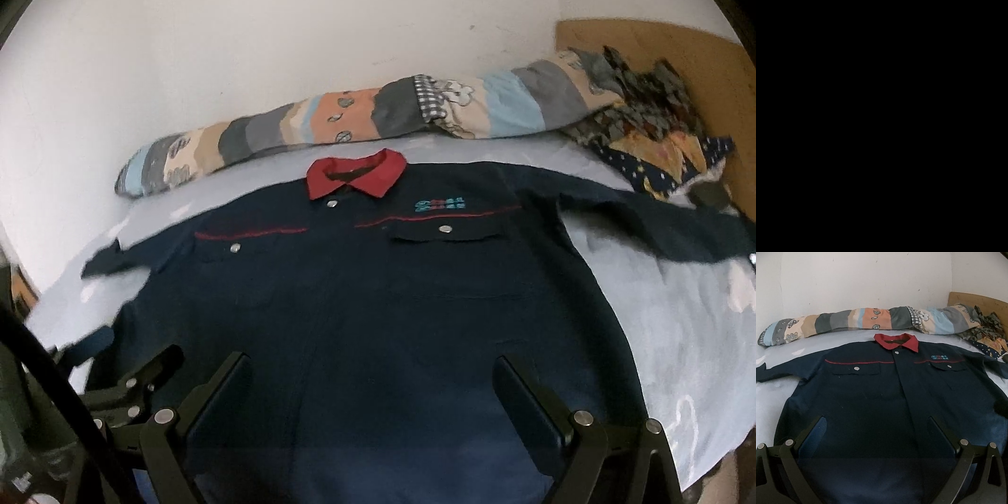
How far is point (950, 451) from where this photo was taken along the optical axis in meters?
0.06

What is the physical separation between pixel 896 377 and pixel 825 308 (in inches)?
46.56

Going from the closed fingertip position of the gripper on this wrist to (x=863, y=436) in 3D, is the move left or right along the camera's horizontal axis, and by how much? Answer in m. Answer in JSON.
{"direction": "left", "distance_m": 0.022}

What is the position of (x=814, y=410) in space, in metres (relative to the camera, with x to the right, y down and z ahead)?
(-0.129, 0.063, 0.196)

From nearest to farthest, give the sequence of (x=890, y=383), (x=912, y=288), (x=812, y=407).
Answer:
1. (x=812, y=407)
2. (x=890, y=383)
3. (x=912, y=288)

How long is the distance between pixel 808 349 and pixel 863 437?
515 mm

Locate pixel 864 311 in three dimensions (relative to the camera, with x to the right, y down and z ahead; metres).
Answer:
(-0.108, -0.425, 0.669)

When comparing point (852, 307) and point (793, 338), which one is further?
point (852, 307)

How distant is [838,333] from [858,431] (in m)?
0.66

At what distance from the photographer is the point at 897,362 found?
33.6 cm

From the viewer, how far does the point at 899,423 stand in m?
0.18

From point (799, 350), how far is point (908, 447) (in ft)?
2.02

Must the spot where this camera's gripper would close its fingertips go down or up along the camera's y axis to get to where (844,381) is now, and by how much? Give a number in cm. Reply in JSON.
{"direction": "up", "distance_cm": 3.1}

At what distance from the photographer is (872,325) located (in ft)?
2.18

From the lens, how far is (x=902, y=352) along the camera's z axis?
389 millimetres

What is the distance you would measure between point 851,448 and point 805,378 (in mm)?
201

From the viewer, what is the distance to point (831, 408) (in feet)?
0.67

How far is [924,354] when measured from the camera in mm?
389

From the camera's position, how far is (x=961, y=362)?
35.2 cm

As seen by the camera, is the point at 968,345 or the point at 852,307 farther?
the point at 852,307

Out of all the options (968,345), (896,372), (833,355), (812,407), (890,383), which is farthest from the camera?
(968,345)

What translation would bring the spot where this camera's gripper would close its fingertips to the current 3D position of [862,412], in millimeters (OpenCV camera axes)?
(-28, 20, 73)

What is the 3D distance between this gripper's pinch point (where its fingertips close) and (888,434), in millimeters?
62

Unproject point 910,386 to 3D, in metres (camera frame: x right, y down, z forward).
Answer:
(0.062, 0.018, 0.257)

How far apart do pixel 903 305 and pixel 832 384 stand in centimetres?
119.9

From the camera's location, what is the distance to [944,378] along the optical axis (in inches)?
11.04

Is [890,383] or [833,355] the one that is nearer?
[890,383]
